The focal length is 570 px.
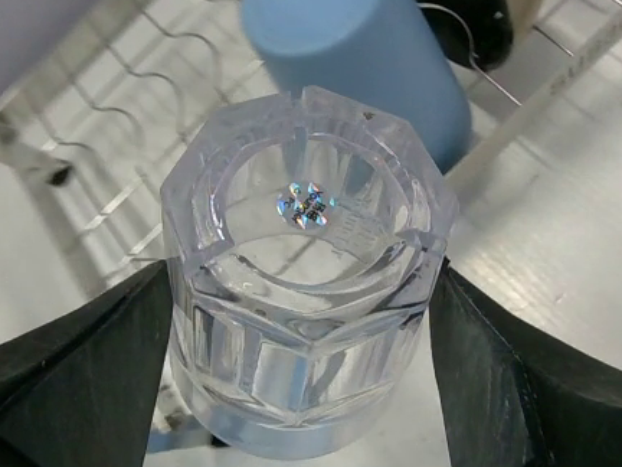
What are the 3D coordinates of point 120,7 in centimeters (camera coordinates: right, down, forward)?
(-14.6, -17.2, 42.6)

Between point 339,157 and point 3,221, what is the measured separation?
0.451 meters

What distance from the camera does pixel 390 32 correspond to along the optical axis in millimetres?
205

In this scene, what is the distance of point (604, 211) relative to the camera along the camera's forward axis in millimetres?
315

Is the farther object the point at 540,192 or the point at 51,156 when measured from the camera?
the point at 51,156

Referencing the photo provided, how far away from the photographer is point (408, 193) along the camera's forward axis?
0.132m

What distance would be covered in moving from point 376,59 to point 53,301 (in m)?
0.352

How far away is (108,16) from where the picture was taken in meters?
0.425

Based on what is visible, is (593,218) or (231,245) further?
(593,218)

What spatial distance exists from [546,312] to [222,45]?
12.36 inches

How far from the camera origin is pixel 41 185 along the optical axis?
409 millimetres

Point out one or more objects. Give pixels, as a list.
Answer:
- small clear glass [301, 283]

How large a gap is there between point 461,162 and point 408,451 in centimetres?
16.6

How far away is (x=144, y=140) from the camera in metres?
0.456

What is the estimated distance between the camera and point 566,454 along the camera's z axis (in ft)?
0.208

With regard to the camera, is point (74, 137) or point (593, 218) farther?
point (74, 137)

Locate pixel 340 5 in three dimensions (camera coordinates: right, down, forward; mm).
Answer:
(10, -81, 196)

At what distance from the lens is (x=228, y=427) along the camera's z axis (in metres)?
0.149
